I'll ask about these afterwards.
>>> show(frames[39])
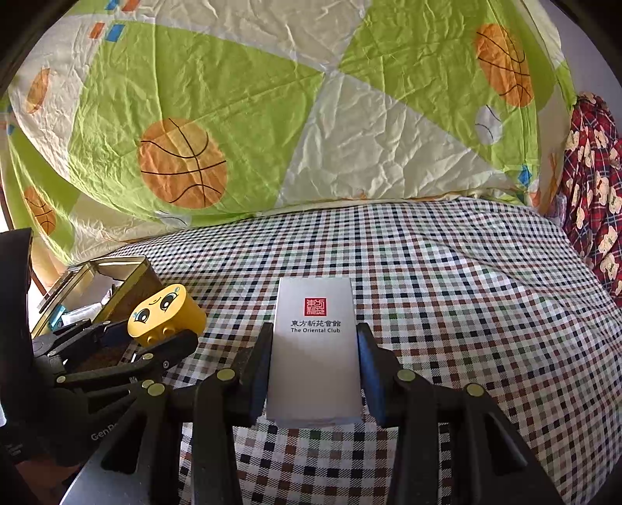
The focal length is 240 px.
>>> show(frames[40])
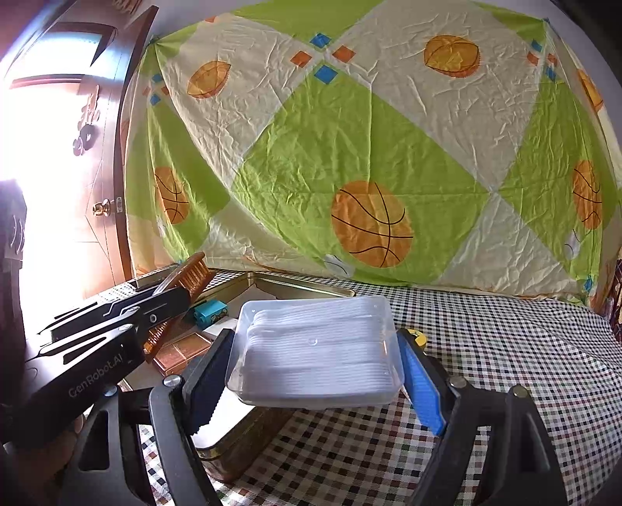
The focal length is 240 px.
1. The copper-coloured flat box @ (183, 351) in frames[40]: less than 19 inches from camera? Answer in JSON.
{"result": true}
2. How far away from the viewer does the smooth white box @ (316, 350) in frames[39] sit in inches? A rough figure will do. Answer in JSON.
{"result_in": 4}
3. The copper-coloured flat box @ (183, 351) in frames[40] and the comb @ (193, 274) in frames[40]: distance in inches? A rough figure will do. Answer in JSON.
{"result_in": 5}
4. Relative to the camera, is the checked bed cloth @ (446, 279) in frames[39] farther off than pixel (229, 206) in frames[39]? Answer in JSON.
{"result": false}
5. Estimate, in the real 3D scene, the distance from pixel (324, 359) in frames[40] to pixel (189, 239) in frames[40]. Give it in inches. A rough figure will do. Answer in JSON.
{"result_in": 23}
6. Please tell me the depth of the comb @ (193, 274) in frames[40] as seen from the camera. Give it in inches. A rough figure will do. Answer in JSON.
{"result_in": 6}
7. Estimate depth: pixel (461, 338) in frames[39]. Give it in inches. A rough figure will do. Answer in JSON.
{"result_in": 6}
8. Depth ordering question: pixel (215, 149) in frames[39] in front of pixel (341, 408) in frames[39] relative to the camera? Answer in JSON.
{"result": false}
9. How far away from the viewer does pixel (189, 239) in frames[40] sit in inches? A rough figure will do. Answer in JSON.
{"result_in": 22}
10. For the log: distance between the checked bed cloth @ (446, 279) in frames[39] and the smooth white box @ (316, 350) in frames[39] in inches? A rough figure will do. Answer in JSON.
{"result_in": 7}
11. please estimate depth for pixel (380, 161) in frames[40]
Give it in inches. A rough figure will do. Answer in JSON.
{"result_in": 15}
